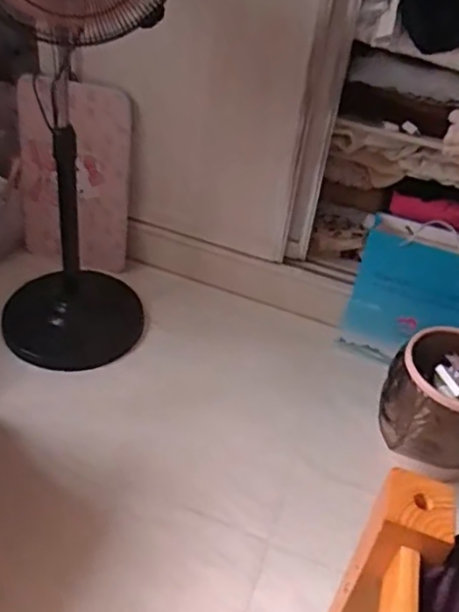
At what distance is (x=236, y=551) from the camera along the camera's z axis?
1120 millimetres

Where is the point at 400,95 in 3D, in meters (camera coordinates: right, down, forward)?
(0.345, -0.426, 1.250)

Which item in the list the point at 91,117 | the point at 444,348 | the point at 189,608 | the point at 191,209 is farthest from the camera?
the point at 191,209

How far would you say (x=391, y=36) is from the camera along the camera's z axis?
1.16 metres

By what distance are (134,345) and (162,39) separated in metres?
0.68

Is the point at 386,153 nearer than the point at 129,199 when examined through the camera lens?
Yes

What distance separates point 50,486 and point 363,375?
706 mm

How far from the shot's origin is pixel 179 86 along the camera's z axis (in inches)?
53.43

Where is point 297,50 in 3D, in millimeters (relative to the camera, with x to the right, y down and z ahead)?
(139, -524, 1258)

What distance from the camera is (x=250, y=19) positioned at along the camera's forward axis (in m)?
1.20

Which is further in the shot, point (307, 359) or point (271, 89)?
point (307, 359)

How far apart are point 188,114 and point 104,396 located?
66.0 cm

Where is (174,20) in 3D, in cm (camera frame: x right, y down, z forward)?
(-10.8, -56.6, 120.6)

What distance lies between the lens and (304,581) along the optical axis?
3.513 ft

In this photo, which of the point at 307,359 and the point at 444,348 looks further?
the point at 307,359

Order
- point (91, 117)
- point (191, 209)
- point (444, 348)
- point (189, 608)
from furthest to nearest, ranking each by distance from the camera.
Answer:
point (191, 209) > point (91, 117) > point (444, 348) > point (189, 608)

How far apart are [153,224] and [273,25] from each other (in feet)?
1.93

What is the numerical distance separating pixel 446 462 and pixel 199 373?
0.59 metres

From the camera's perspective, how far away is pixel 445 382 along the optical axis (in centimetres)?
116.8

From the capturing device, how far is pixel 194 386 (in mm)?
1454

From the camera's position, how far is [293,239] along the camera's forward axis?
153.3cm

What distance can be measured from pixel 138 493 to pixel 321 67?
0.92 m

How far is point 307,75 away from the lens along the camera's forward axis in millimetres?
1291
